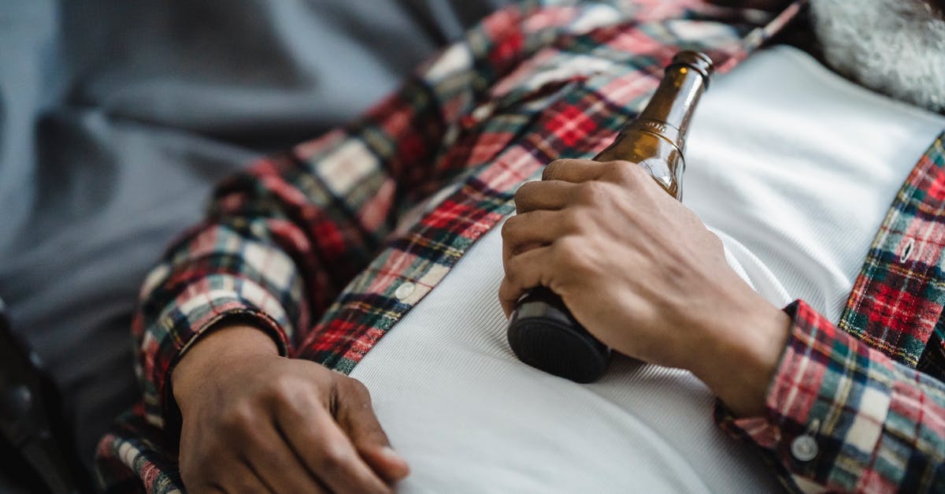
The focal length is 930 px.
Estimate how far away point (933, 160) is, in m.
0.646
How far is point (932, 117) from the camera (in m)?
0.687
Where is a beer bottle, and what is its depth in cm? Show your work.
Pixel: (666, 165)
Opposite edges: (542, 369), (700, 54)
Span in pixels = sqrt((700 - 542)^2 + (369 - 54)^2) = 352 px
Actual span ≈ 20.5 cm
Distance from the camera = focal length * actual span / span in pixels = 930 * 20.5 / 352 = 54.2 cm
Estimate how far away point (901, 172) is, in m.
0.642
